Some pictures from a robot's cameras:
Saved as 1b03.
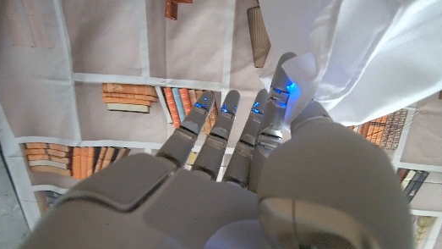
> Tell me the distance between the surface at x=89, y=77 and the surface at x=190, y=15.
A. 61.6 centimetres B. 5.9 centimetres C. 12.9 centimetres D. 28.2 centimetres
D. 28.2 centimetres
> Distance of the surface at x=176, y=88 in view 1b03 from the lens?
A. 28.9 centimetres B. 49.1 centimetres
B. 49.1 centimetres
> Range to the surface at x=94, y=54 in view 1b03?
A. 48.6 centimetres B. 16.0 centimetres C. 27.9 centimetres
A. 48.6 centimetres
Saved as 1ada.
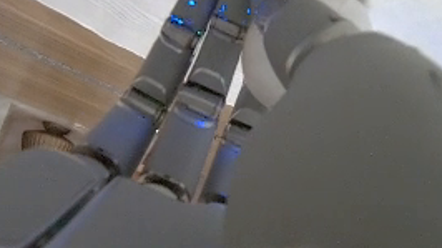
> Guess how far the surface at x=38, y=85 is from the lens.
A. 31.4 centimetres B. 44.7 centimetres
B. 44.7 centimetres
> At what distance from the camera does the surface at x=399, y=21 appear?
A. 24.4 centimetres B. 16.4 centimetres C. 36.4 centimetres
B. 16.4 centimetres
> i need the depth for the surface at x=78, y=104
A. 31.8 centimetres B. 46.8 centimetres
B. 46.8 centimetres
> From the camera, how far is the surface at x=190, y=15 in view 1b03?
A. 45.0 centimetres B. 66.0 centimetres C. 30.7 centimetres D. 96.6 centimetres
A. 45.0 centimetres
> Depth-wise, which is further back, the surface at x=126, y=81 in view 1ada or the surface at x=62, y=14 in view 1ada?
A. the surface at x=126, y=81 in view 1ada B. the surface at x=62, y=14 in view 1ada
A. the surface at x=126, y=81 in view 1ada
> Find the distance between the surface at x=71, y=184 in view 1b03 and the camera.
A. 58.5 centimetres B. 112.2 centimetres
A. 58.5 centimetres
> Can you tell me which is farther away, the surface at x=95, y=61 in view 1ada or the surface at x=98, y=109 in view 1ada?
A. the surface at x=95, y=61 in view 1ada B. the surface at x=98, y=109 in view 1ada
B. the surface at x=98, y=109 in view 1ada
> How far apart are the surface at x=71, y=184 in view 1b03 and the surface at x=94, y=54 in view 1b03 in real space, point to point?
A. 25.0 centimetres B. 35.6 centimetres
B. 35.6 centimetres
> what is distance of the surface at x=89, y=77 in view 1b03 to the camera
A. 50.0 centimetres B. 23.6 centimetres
A. 50.0 centimetres
